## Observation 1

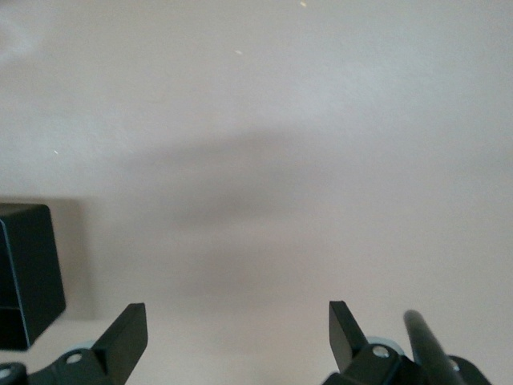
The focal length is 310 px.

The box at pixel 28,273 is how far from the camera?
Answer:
0.511 m
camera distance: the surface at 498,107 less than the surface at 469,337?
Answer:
yes
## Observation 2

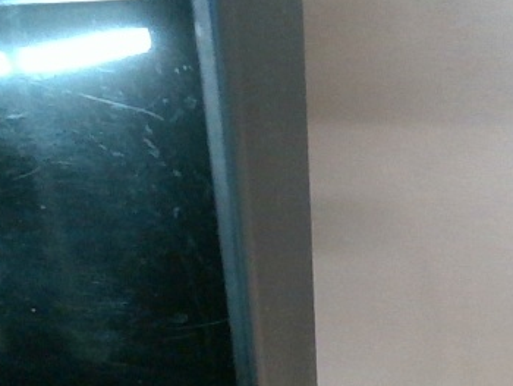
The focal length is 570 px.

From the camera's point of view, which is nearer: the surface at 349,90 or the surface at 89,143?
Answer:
the surface at 89,143
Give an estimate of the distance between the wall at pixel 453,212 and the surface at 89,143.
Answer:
0.185 m
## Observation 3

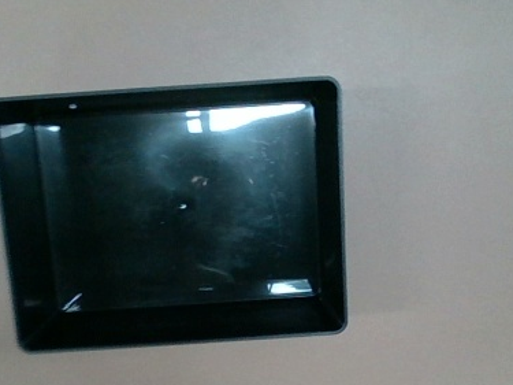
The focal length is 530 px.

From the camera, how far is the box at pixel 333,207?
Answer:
0.541 m
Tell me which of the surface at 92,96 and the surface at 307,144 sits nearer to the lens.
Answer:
the surface at 92,96
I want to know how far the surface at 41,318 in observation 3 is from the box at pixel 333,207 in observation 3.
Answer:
0.329 m
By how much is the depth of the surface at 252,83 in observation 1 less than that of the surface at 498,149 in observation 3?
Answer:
0.114 m
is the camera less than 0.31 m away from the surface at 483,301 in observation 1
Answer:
no
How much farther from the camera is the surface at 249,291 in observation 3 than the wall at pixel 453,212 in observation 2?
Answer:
0.313 m
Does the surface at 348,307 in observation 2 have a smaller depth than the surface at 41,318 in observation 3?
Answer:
yes
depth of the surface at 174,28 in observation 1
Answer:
0.486 m
